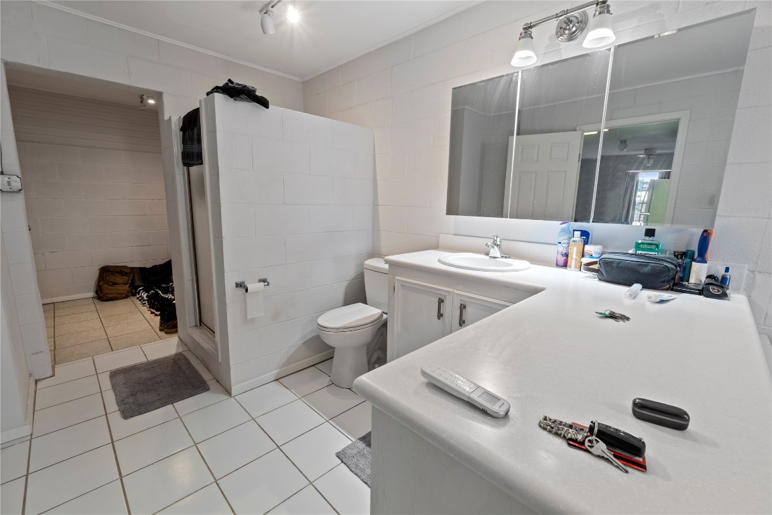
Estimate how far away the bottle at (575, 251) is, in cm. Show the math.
Edge pixels: (577, 231), (574, 270)
Physical size ≈ 19.7 cm
Size in pixels = √((577 − 574)² + (270 − 231)²) = 39 px
Focal length ≈ 320 px
Distance from the camera = focal length × physical size ÷ size in pixels = 320 × 19.7 ÷ 39 = 161.6 cm
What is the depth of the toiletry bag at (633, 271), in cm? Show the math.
Edge pixels: (597, 268), (678, 273)
Physical size ≈ 34.5 cm
Size in pixels = √((678 − 597)² + (273 − 268)²) = 81 px
Distance from the camera = focal length × physical size ÷ size in pixels = 320 × 34.5 ÷ 81 = 136.3 cm
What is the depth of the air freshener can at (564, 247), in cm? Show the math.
Edge pixels: (565, 221), (562, 267)
Physical size ≈ 23.8 cm
Size in pixels = √((565 − 562)² + (267 − 221)²) = 46 px
Distance from the camera = focal length × physical size ÷ size in pixels = 320 × 23.8 ÷ 46 = 165.6 cm
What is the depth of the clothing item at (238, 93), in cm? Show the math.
Edge pixels: (206, 93), (269, 106)
Physical size ≈ 39.2 cm
Size in pixels = √((269 − 206)² + (106 − 93)²) = 64 px
Distance from the camera = focal length × physical size ÷ size in pixels = 320 × 39.2 ÷ 64 = 196.0 cm
